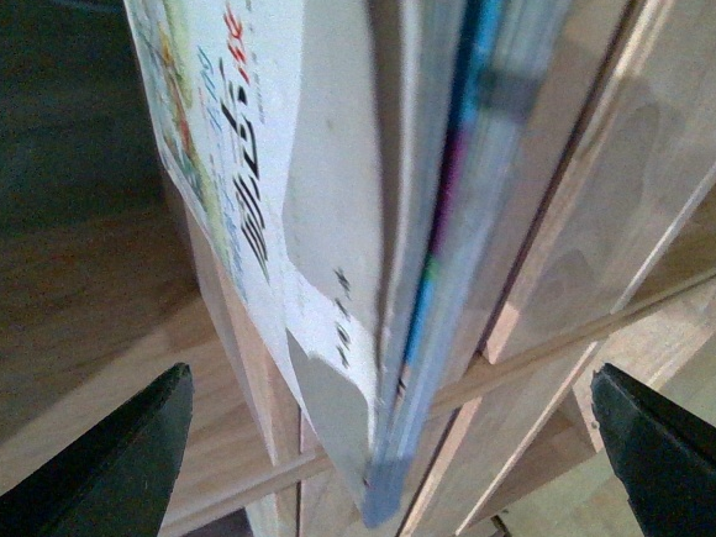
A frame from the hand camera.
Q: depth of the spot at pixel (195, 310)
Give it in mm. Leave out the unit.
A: 392
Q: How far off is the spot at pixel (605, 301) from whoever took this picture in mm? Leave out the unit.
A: 403
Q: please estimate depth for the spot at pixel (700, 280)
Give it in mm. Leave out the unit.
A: 516
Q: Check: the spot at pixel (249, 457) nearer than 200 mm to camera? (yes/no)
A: no
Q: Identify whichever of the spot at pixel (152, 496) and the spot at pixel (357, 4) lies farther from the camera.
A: spot at pixel (152, 496)
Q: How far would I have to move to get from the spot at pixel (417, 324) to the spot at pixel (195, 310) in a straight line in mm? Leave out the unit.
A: 345
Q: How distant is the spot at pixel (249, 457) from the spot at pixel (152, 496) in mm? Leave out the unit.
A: 243
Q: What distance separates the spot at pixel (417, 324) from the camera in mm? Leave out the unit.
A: 78
